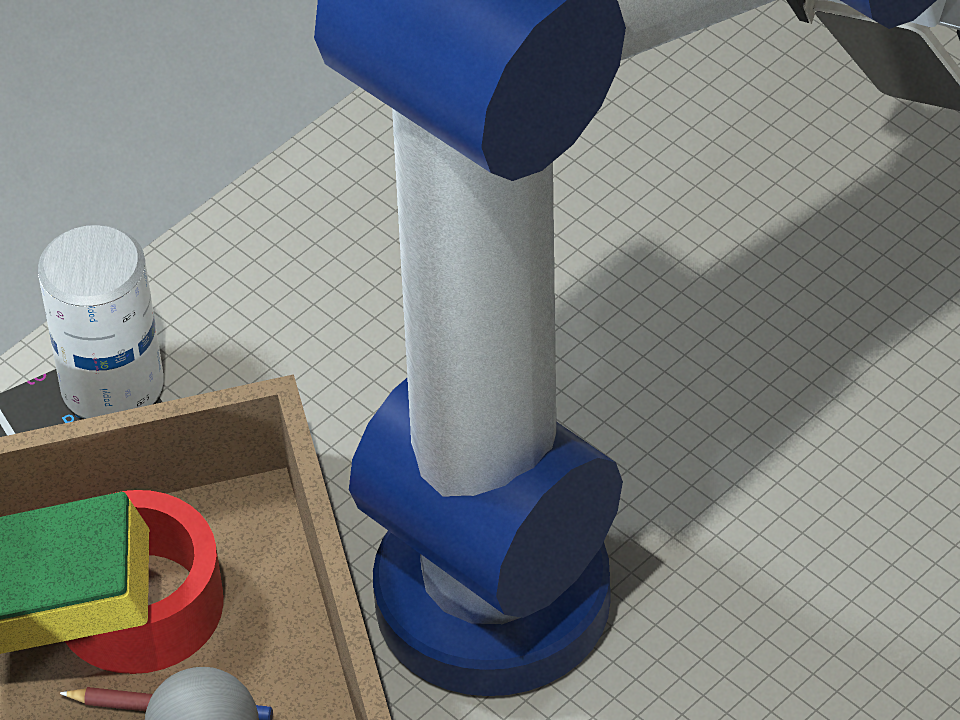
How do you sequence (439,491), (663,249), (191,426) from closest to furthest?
(439,491) → (191,426) → (663,249)

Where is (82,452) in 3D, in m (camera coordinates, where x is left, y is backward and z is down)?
(0.242, -2.403, 0.056)

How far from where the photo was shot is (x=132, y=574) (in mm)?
2300

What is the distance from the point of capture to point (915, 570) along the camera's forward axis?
94.29 inches

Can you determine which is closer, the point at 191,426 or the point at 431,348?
the point at 431,348

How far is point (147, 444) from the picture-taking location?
7.914ft

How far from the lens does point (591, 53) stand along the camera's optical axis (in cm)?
200.9

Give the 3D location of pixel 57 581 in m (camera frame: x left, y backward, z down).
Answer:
(0.246, -2.297, 0.129)

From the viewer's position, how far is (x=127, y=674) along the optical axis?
236.5cm

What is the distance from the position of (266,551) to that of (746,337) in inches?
13.52

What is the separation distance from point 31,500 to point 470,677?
0.996 feet

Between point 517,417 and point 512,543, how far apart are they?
78 millimetres

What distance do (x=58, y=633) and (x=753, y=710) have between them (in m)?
0.41

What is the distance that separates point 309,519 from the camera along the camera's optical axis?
2366 millimetres

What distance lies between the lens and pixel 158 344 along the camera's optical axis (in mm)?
2486

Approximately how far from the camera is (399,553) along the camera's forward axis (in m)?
2.38

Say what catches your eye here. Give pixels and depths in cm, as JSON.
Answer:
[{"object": "phone", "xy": [895, 56], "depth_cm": 243.3}]

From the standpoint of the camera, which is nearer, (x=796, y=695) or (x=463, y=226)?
(x=463, y=226)
